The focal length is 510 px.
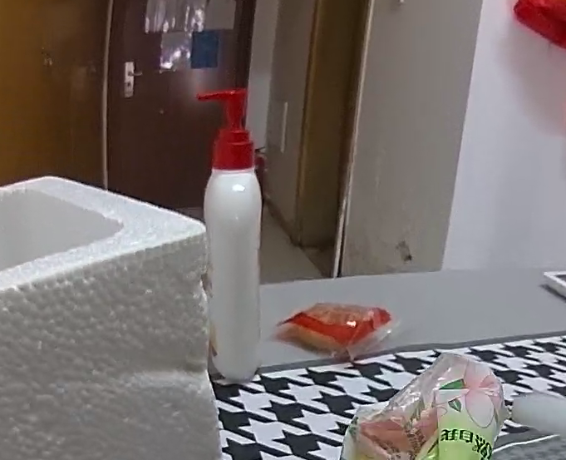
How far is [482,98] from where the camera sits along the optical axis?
132.9cm

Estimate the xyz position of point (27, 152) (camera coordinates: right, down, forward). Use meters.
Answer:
(-0.886, -0.318, 1.614)

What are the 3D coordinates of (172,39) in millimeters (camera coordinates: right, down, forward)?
(-849, -1431, 3558)

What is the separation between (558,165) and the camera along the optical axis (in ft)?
4.715

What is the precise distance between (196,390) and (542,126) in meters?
1.499

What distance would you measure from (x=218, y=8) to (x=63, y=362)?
3.863 metres

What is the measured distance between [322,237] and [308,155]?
0.492 meters

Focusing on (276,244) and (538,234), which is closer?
(538,234)

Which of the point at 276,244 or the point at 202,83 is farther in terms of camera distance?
the point at 202,83

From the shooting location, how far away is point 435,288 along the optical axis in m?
0.535

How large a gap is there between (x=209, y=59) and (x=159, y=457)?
149.89 inches

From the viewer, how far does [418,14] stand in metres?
1.594

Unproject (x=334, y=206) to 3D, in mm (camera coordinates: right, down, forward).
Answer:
(287, -133, 2918)

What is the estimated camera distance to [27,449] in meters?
0.121

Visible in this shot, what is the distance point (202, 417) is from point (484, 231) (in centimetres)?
143.0

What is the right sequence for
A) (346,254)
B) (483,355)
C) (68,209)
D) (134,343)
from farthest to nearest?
(346,254)
(483,355)
(68,209)
(134,343)

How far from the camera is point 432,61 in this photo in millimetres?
1517

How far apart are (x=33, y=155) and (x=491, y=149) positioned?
1520 millimetres

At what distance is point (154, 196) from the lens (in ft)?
12.664

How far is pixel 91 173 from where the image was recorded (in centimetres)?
307.9

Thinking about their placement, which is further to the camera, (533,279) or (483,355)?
(533,279)

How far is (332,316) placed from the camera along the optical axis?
0.409 meters

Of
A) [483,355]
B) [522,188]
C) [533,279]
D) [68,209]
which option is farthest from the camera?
[522,188]
